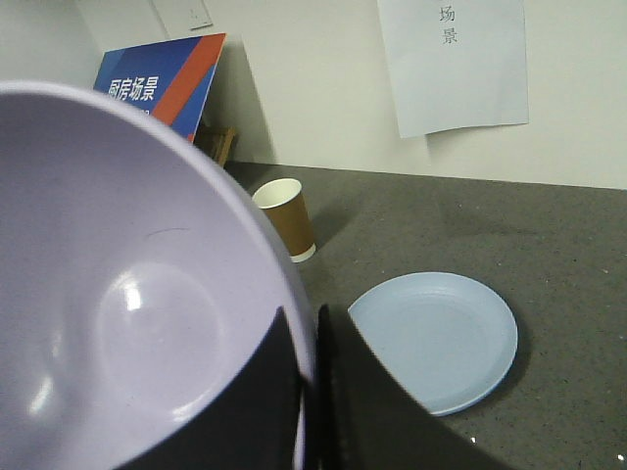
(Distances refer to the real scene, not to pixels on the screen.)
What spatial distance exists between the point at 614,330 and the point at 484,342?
14.1 centimetres

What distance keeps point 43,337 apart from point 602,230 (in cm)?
72.3

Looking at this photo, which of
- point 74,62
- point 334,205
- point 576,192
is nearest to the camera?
point 576,192

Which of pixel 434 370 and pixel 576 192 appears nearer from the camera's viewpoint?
pixel 434 370

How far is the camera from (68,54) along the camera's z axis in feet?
4.346

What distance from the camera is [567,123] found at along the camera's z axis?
740mm

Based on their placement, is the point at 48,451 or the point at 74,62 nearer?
the point at 48,451

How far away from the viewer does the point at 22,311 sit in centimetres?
16.7

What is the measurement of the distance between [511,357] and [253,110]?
84.4 centimetres

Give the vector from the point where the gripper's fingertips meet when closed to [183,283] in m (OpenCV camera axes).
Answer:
(-0.045, -0.008, 0.045)

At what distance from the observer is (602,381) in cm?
50.6

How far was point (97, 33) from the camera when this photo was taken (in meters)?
1.354

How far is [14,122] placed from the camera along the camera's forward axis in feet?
0.425

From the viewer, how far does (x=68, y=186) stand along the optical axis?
153 millimetres

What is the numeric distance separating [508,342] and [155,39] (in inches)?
42.84

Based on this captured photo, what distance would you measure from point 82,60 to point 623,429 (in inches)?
57.21

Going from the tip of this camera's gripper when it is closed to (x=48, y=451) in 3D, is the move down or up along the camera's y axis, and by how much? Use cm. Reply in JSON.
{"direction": "down", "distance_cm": 4.8}

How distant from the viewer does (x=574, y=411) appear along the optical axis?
19.28 inches

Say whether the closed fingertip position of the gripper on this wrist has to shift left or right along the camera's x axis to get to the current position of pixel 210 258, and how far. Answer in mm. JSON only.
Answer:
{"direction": "left", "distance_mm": 34}

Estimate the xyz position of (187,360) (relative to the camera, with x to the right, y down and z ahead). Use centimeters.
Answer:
(-4.4, 4.9, 16.7)

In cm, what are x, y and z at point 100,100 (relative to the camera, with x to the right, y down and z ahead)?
(-5.3, -3.0, 12.1)

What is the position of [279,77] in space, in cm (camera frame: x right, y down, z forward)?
(-7.5, -30.8, 104.5)

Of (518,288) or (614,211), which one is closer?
(518,288)

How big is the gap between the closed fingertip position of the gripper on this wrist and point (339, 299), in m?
0.627

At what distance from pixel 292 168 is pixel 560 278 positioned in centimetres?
69.6

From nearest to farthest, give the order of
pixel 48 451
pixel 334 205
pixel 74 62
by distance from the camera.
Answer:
1. pixel 48 451
2. pixel 334 205
3. pixel 74 62

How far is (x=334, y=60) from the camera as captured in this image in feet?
3.050
